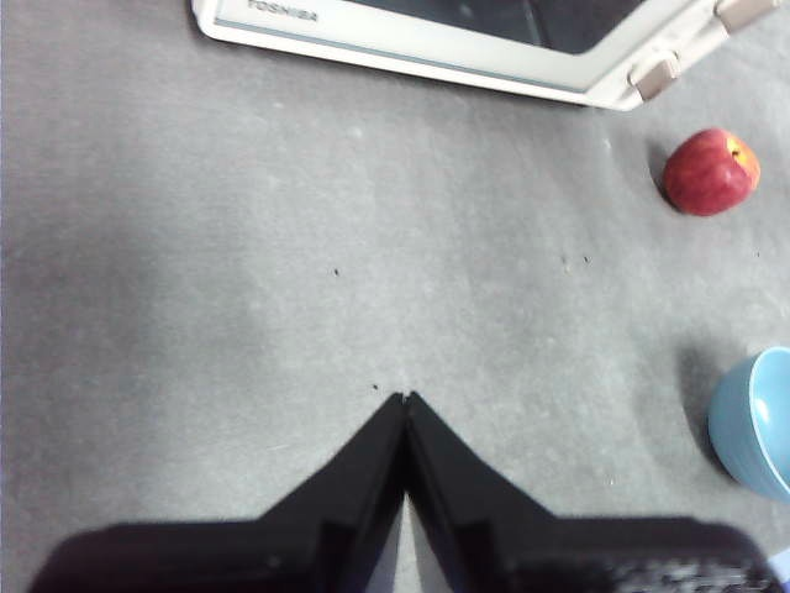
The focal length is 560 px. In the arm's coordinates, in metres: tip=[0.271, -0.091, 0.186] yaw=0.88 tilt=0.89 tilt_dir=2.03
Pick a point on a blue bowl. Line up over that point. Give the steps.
Blue bowl: at (749, 407)
Going straight down, the gripper lands at: (245, 488)
Offset right in the picture ≈ 0.330 m
Offset up in the picture ≈ 0.062 m
Picture right, in the arm's axes = (cos(yaw), sin(yaw)) = (cos(0.88), sin(0.88)) = (0.637, 0.771)
Picture up, in the arm's axes = (-sin(yaw), cos(yaw)) = (-0.771, 0.637)
Move = offset right × picture right + offset up × picture up = 0.330 × (0.637, 0.771) + 0.062 × (-0.771, 0.637) = (0.162, 0.294) m
Target = tip + move = (0.271, -0.091) + (0.162, 0.294) = (0.433, 0.203) m
Length of the move = √(0.162² + 0.294²) = 0.336 m
Lined up before the move (within 0.02 m)? 0.336 ≥ 0.02, so no
